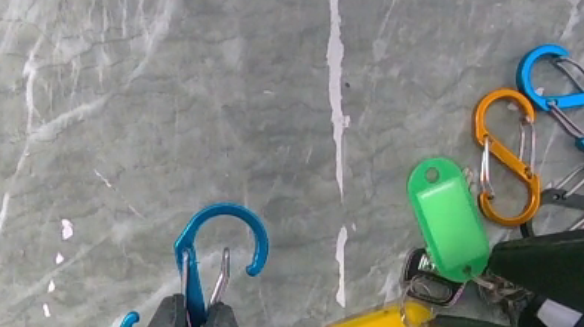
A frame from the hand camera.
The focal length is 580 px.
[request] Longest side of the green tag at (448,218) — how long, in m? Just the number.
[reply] 0.048
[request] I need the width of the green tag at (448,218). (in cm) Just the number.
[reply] 2.3
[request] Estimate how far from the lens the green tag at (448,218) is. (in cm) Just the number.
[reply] 21.6
